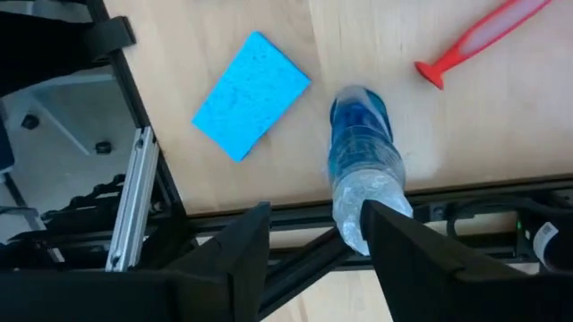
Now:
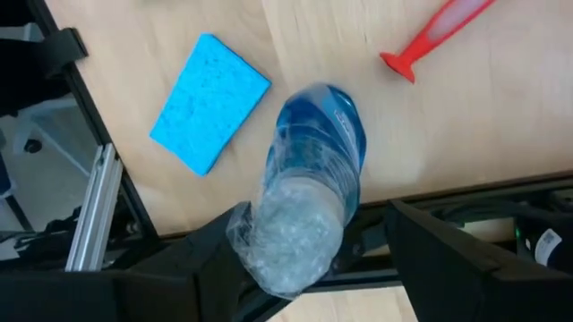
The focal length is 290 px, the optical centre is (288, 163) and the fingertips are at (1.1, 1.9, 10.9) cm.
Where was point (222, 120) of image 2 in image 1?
[263, 111]
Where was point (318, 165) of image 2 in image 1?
[382, 161]
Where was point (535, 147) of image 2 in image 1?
[539, 152]
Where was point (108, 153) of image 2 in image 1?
[147, 136]
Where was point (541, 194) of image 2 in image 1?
[544, 192]
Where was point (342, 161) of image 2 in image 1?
[396, 157]
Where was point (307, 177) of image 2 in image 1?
[378, 171]
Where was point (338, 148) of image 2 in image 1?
[388, 148]
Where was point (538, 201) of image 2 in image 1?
[540, 198]
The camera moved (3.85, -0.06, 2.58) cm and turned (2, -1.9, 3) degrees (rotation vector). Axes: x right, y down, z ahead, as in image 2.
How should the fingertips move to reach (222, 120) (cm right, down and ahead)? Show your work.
Same point in image 1: (263, 111)
Lens distortion: small
Without the rotation = (263, 111) rotated by (-2, 1.9, -3) degrees = (270, 123)
Disparity in x = 270 - 222 = 48 px
Pixels from centre = 270 - 288 = -18 px
Depth = (focal length * move right - pixels from centre * move ahead) / disparity = (290 * 3.85 - (-18) * 2.58) / 48 = (1116.5 - (-46.44)) / 48 = 1162.94 / 48 = 24.2 cm
Right of the camera = (x - centre x) * depth / focal length = (222 - 288) * 24.2 / 290 = -5.5 cm
Down from the camera = (y - centre y) * depth / focal length = (120 - 163) * 24.2 / 290 = -3.6 cm
From the fingertips = (right, down, depth) - fingertips = (-5.5, -3.6, 24.2) - (1.1, 1.9, 10.9) = (-6.6, -5.5, 13.3) cm
Would the fingertips close on that exact spot? no
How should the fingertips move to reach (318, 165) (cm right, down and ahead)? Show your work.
Same point in image 1: (382, 161)
Lens distortion: small
Without the rotation = (382, 161) rotated by (-2, 1.9, -3) degrees = (393, 166)
Disparity in x = 393 - 318 = 75 px
Pixels from centre = 393 - 288 = 105 px
Depth = (focal length * move right - pixels from centre * move ahead) / disparity = (290 * 3.85 - 105 * 2.58) / 75 = (1116.5 - 270.9) / 75 = 845.6 / 75 = 11.3 cm
Right of the camera = (x - centre x) * depth / focal length = (318 - 288) * 11.3 / 290 = 1.2 cm
Down from the camera = (y - centre y) * depth / focal length = (165 - 163) * 11.3 / 290 = 0.1 cm
From the fingertips = (right, down, depth) - fingertips = (1.2, 0.1, 11.3) - (1.1, 1.9, 10.9) = (0.1, -1.8, 0.4) cm
Would the fingertips close on that exact spot? maybe
